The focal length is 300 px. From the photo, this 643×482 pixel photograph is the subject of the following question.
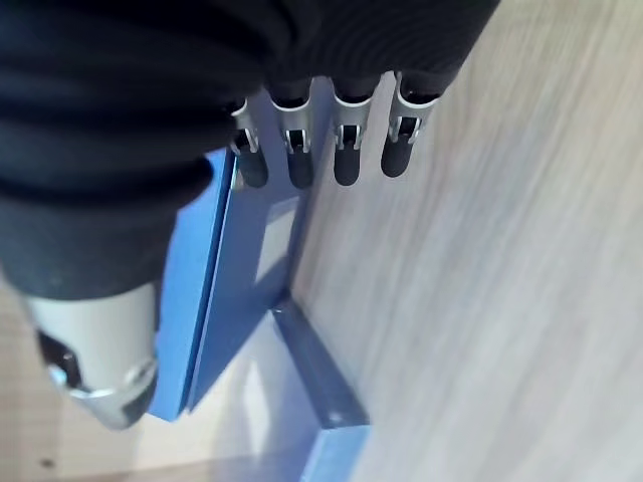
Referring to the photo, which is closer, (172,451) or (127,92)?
(127,92)

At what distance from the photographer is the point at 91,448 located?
0.373 m

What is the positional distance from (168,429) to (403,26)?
49.8cm

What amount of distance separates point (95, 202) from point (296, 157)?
0.328ft

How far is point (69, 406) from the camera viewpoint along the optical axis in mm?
342

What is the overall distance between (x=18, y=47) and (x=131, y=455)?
0.511 metres

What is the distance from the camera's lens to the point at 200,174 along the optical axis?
0.056 metres

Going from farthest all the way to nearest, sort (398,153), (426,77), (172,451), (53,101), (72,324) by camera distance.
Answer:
1. (172,451)
2. (398,153)
3. (426,77)
4. (72,324)
5. (53,101)

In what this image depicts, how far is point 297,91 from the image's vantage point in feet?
0.354

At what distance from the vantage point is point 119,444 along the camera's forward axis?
386 mm

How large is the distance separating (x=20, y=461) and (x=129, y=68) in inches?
19.94

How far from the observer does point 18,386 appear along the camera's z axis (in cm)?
31.3

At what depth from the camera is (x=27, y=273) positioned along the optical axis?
5.1cm

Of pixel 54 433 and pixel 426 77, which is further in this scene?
pixel 54 433

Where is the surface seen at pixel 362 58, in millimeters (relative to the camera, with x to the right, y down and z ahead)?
(10, -39, 61)

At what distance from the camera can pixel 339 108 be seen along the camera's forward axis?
134 millimetres

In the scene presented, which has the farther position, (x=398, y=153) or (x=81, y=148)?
(x=398, y=153)

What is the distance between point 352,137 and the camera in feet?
0.492

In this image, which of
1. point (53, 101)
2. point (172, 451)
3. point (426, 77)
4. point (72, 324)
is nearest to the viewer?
point (53, 101)

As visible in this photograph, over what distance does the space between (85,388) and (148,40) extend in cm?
7.3

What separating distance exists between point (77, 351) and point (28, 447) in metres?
0.437

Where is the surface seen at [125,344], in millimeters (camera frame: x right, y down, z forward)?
(-43, 21, 69)

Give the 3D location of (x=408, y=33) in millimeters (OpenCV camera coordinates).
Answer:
(17, -40, 55)
